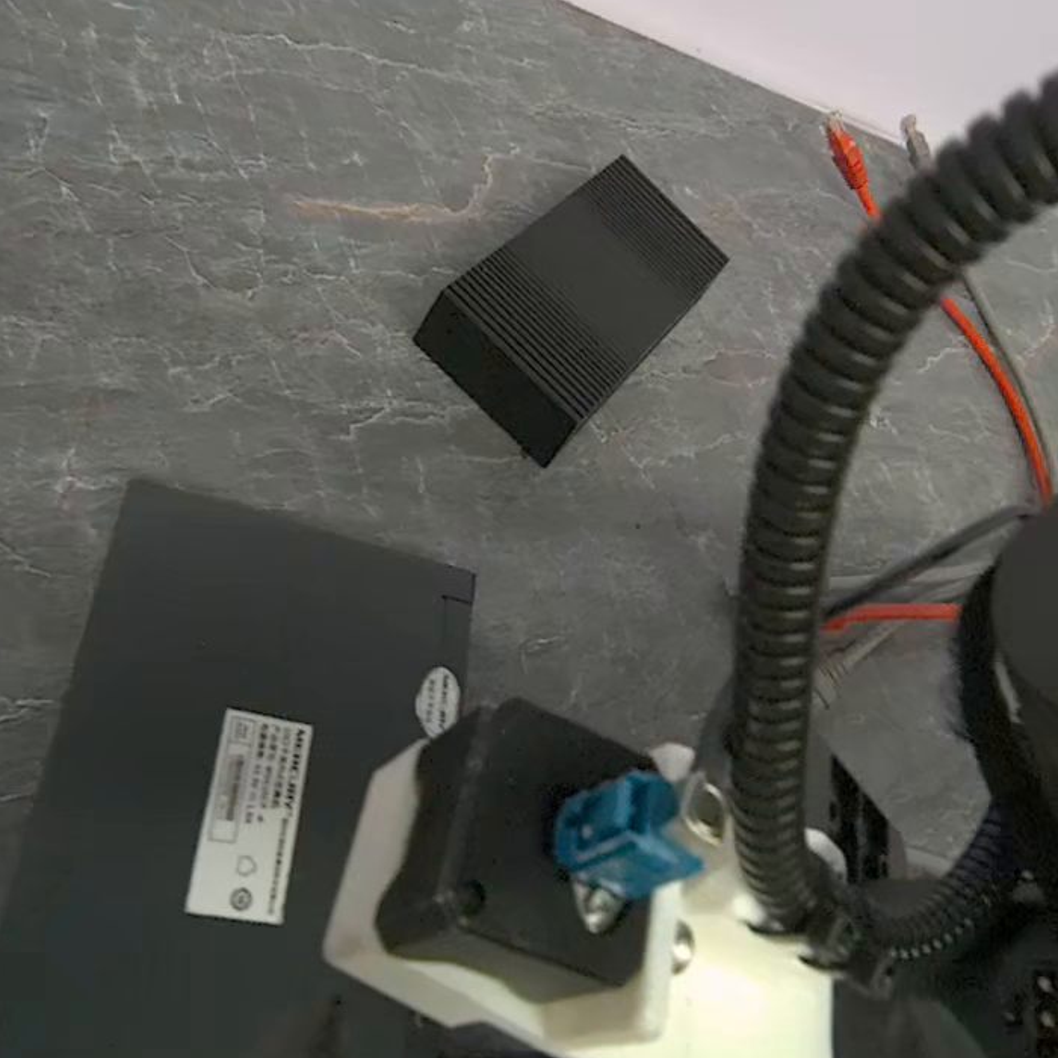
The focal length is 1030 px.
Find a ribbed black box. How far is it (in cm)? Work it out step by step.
Pixel: (552, 319)
Edges: (510, 239), (638, 365)
Size in pixels = √((638 − 510)² + (365 − 239)²) = 180 px
Actual size ≈ 6.6 cm
Depth = focal length × actual size ÷ size in pixels = 1030 × 6.6 ÷ 180 = 37.8 cm
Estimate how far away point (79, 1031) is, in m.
0.212
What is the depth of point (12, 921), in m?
0.215
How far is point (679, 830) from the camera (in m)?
0.144
